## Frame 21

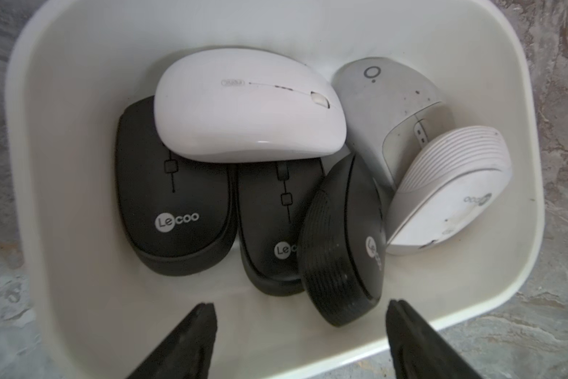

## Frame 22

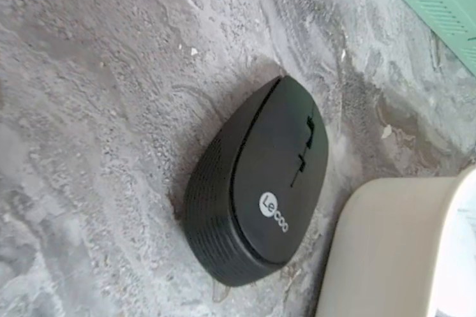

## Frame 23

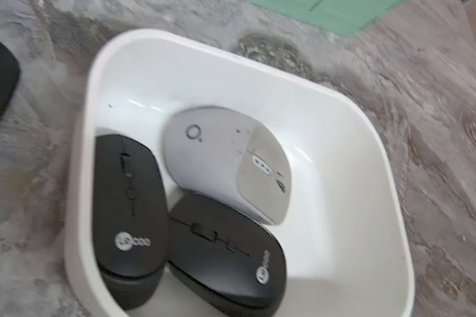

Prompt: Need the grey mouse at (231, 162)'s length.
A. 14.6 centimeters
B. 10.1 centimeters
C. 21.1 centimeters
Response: B.

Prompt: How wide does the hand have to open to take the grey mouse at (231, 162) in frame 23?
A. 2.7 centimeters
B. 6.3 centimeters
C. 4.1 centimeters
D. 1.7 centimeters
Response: B.

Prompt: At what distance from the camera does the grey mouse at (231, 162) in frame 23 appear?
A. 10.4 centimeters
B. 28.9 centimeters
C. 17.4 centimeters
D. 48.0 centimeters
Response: B.

